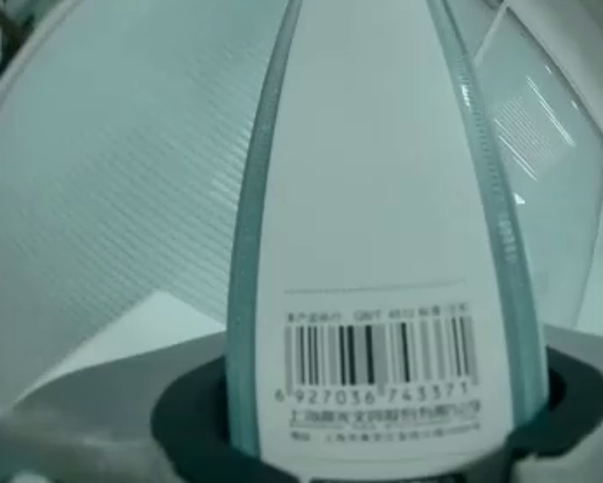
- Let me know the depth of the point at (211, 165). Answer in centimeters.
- 58.3 centimeters
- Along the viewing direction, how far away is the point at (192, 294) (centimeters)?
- 60.5 centimeters
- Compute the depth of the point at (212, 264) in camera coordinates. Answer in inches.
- 23.9 inches
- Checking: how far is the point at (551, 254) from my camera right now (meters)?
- 0.743 meters
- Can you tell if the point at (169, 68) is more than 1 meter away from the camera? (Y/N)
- N
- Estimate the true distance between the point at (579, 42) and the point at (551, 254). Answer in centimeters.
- 137.4 centimeters
